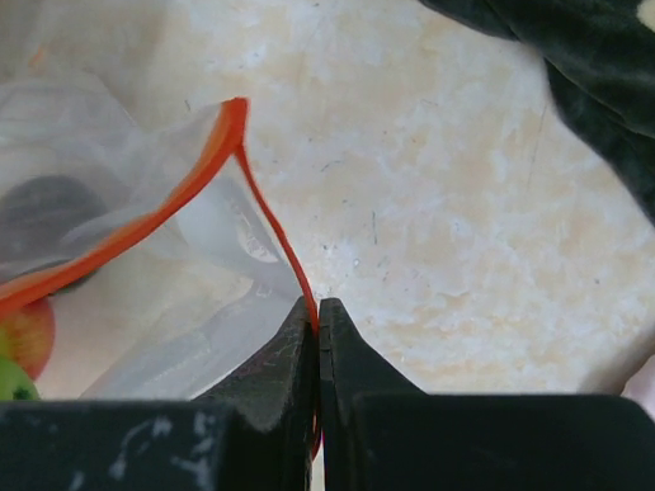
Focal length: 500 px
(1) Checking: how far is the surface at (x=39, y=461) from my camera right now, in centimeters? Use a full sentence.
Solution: The surface at (x=39, y=461) has a depth from the camera of 3.2 centimeters.
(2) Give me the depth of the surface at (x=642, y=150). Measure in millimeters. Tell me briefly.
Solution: The surface at (x=642, y=150) is at a depth of 367 millimeters.
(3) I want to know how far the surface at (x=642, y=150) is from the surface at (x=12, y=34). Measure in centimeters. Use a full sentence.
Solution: Measured point to point, the surface at (x=642, y=150) and the surface at (x=12, y=34) are 43.7 centimeters apart.
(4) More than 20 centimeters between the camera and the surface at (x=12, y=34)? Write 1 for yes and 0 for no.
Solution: 1
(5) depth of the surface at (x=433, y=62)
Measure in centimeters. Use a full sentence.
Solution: The surface at (x=433, y=62) appears at a camera distance of 35.5 centimeters.
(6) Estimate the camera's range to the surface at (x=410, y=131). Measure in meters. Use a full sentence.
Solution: The estimated depth of the surface at (x=410, y=131) from the camera is 0.358 meters.
